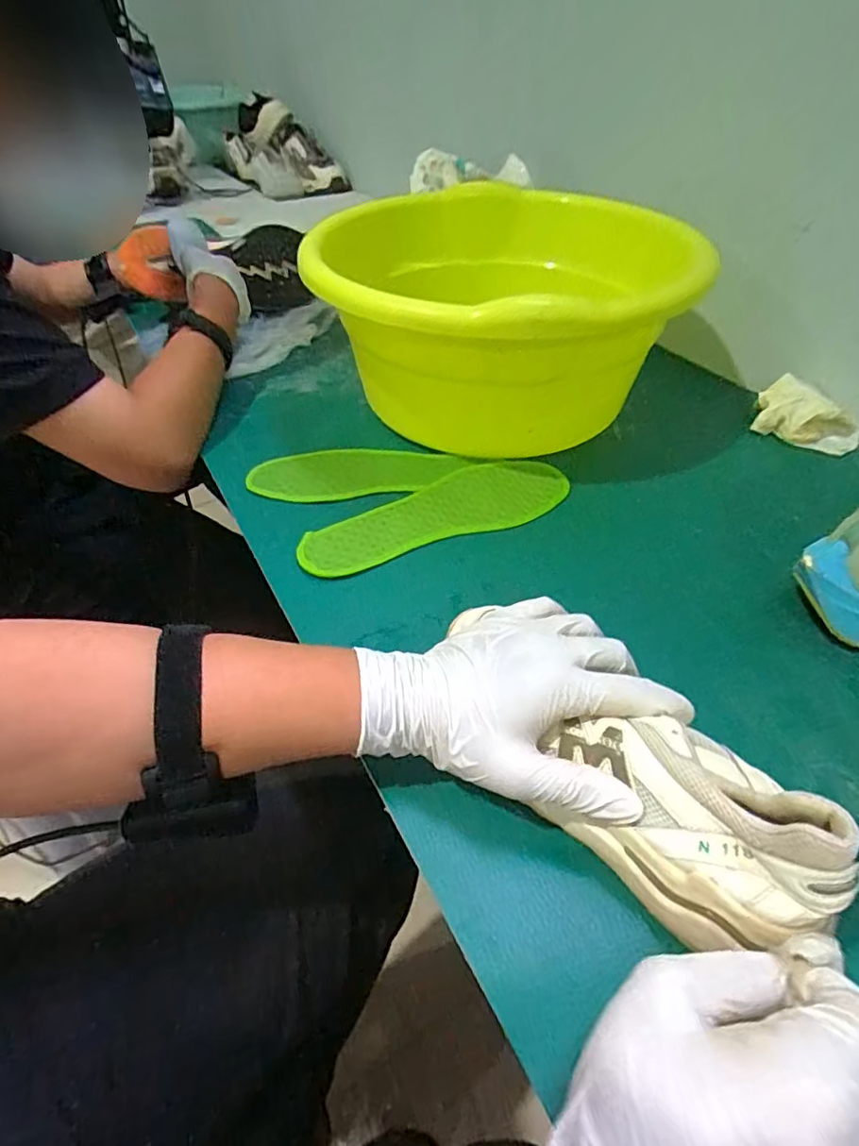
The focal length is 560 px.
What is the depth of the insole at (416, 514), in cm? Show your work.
Edge pixels: (295, 555), (564, 476)
Real span ≈ 25.4 cm
Apparent span = √((564 - 295)² + (555 - 476)²) = 280 px
Distance from the camera = focal length × real span / apparent span = 560 × 25.4 / 280 = 50.8 cm
